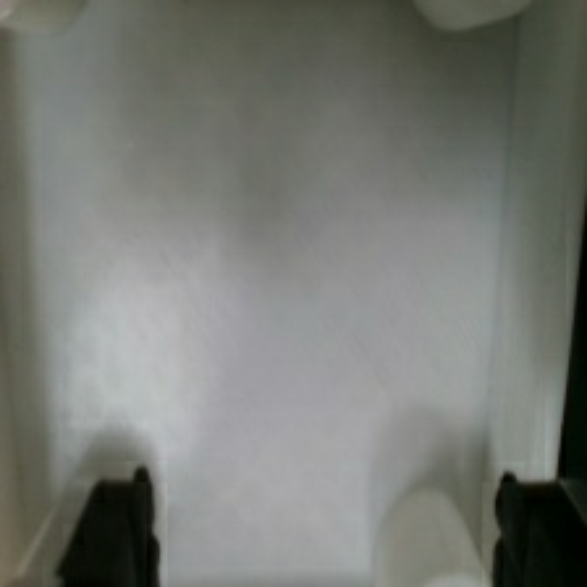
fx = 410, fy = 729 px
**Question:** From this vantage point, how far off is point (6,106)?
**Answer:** around 0.12m

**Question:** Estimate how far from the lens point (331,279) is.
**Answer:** around 0.13m

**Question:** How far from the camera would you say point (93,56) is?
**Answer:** around 0.12m

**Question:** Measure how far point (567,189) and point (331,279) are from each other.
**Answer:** around 0.07m

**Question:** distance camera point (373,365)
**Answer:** around 0.14m

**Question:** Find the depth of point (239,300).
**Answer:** around 0.13m

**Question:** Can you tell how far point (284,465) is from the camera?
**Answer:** around 0.14m

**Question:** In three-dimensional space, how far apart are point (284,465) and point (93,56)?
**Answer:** around 0.09m

